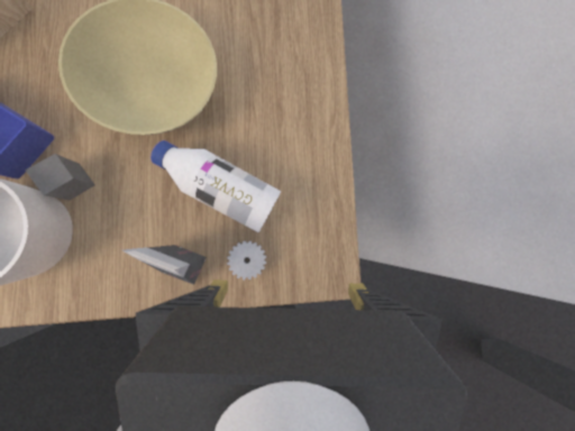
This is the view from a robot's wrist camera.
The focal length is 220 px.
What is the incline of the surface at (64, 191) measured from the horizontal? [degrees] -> roughly 89 degrees
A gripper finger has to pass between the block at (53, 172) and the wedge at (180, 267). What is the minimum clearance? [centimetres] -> roughly 12 cm
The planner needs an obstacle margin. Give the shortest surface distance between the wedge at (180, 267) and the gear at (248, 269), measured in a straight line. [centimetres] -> roughly 3 cm
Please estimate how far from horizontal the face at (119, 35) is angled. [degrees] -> roughly 43 degrees
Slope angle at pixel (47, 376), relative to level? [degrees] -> roughly 90 degrees
